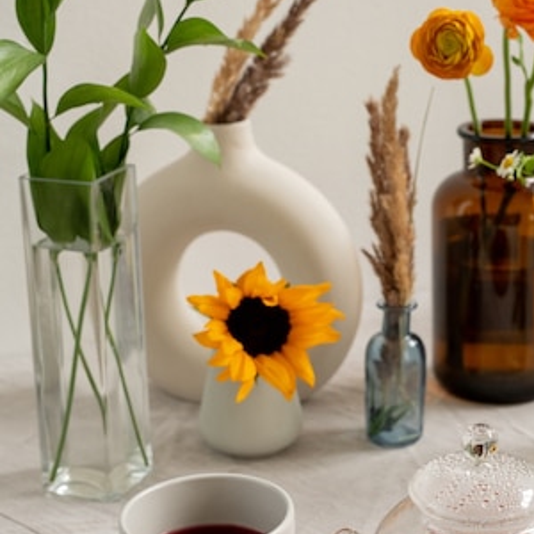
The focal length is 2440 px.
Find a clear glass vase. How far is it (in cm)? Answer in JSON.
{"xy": [86, 335], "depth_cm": 147.4}
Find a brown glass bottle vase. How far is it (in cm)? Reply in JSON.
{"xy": [497, 276], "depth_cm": 160.2}
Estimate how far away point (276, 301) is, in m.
1.495
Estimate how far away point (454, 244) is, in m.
1.614
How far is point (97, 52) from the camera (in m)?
1.691
